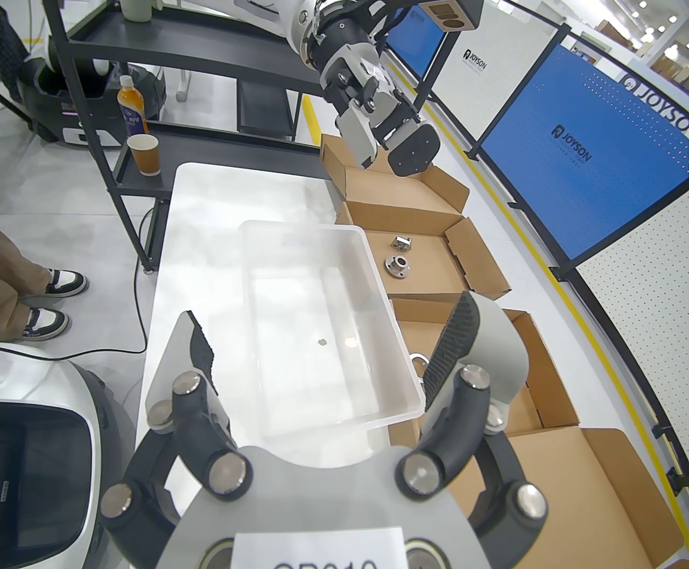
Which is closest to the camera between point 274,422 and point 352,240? point 274,422
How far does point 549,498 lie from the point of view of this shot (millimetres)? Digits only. 282
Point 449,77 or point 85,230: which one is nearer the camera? point 85,230
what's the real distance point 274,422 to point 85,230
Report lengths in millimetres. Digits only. 1256
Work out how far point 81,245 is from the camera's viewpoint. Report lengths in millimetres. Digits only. 982
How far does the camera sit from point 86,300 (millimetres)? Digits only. 892
